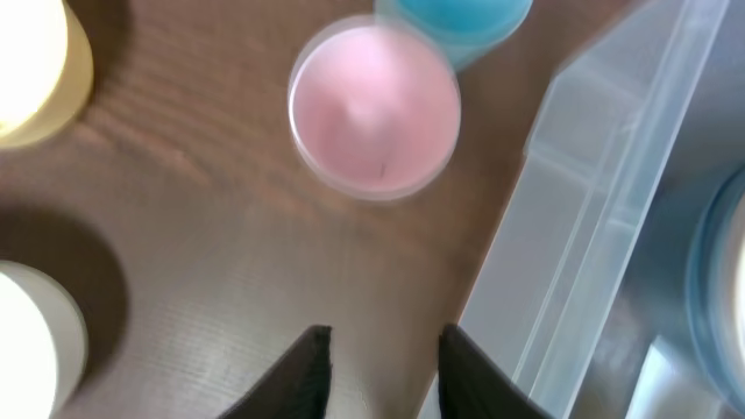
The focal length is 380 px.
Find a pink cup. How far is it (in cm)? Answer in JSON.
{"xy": [374, 85], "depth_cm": 19.8}
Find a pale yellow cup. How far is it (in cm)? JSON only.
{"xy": [29, 122], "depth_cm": 18.1}
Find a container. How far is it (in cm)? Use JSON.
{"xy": [42, 326], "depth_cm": 17.6}
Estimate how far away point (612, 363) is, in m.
0.27
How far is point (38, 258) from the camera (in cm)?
21.8
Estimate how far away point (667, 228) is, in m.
0.22
